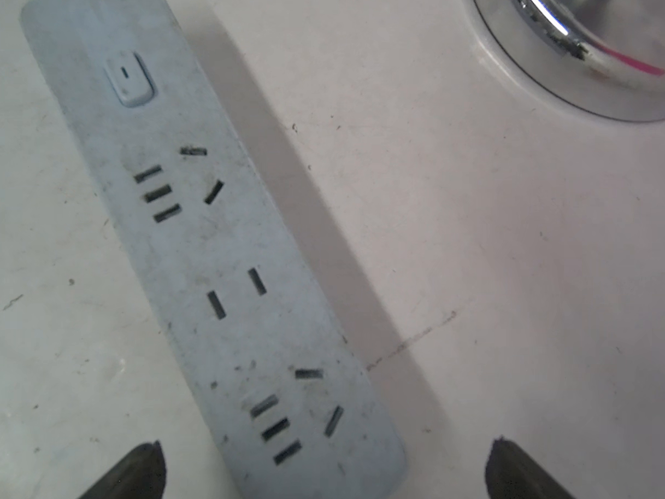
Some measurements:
In the gripper's forward direction, the gap from the tips to the power strip near column 299, row 422 measures 0.5 centimetres.
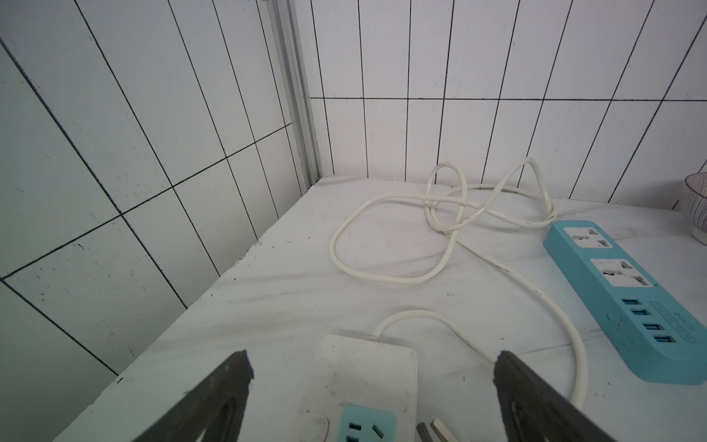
In the gripper's forward direction, the gap from the tips to the power strip near column 654, row 332 measures 6.5 centimetres.
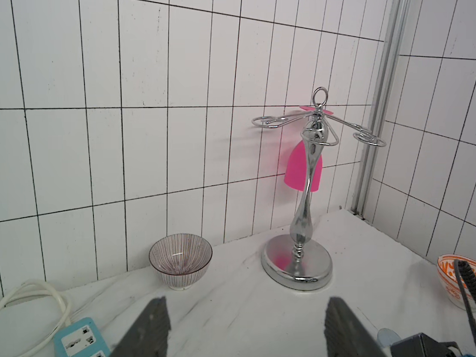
In the gripper's forward direction, the gap from the tips to the power strip near column 82, row 350 measures 15.3 centimetres.
